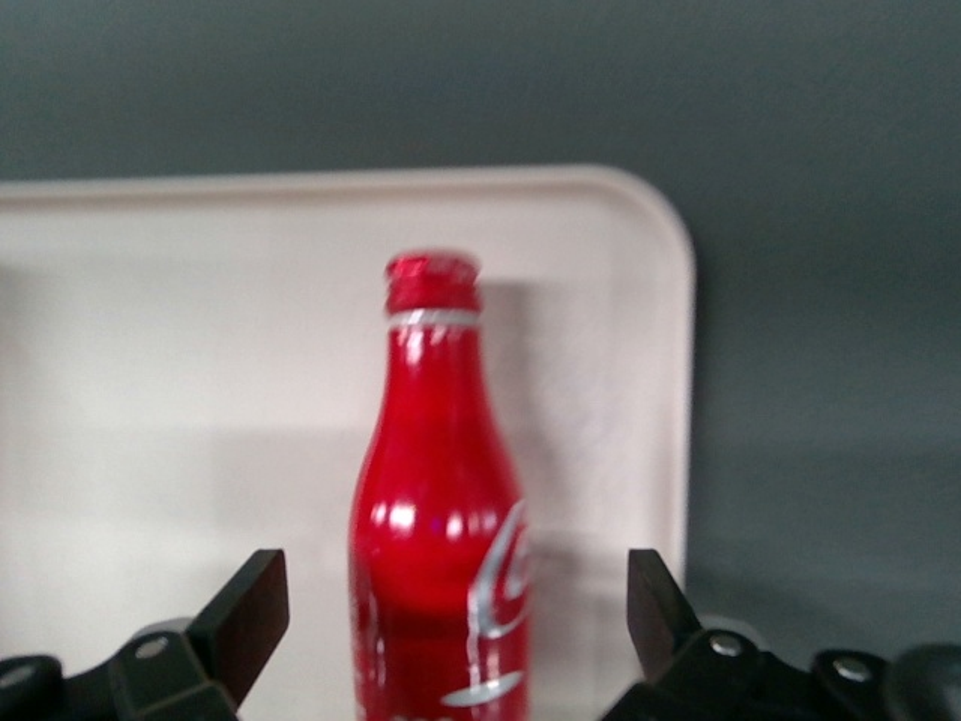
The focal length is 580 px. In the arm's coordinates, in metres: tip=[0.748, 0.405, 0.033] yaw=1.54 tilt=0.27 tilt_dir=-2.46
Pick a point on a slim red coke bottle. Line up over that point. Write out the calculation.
Slim red coke bottle: pixel (437, 512)
Spot straight below the gripper: (457, 552)
Error right in the image ≈ -0.006 m
Error up in the image ≈ 0.011 m
Image right, in the arm's axes = (cos(yaw), sin(yaw)) = (cos(1.54), sin(1.54)) = (0.031, 1.000)
Image up, in the arm's axes = (-sin(yaw), cos(yaw)) = (-1.000, 0.031)
Move = error right × image right + error up × image up = -0.006 × (0.031, 1.000) + 0.011 × (-1.000, 0.031) = (-0.011, -0.006) m
New position = tip + move = (0.748, 0.405) + (-0.011, -0.006) = (0.737, 0.399) m
Length of the move = √((-0.011)² + (-0.006)²) = 0.013 m
Lined up before the move (within 0.02 m)? 0.013 < 0.02, so yes
